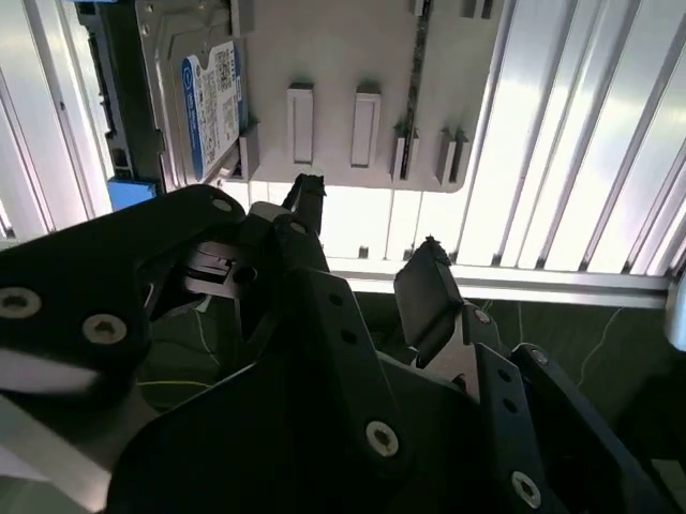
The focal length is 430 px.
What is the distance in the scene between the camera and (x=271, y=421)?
0.222 feet

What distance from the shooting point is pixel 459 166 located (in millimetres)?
304

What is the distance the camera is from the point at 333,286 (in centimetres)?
9.2

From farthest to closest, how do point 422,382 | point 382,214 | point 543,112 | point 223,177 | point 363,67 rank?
point 382,214, point 543,112, point 363,67, point 223,177, point 422,382

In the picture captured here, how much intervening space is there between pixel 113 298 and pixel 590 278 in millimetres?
417

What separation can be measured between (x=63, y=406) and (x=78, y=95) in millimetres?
332

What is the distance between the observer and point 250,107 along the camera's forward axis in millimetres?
306

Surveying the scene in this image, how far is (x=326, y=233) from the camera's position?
37.2 cm

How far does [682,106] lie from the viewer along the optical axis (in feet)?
1.004

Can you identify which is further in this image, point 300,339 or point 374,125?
point 374,125

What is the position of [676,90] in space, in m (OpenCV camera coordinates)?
(0.240, -0.118, 0.301)

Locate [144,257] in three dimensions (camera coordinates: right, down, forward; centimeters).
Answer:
(-3.6, 0.0, 7.7)

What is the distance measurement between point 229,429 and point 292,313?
2.9 cm

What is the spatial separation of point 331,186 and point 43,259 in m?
0.288

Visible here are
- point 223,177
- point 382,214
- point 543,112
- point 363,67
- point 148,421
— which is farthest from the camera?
point 382,214

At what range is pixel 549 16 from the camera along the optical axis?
0.279 metres

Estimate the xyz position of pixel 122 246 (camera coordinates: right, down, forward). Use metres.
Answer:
(-0.040, -0.002, 0.077)

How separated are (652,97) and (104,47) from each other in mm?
348

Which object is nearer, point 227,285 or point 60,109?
point 227,285

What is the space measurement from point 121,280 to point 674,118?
15.17 inches

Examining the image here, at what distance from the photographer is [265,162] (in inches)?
12.96

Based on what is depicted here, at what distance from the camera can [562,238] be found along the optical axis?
0.367 meters

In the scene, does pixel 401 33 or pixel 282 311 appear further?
pixel 401 33
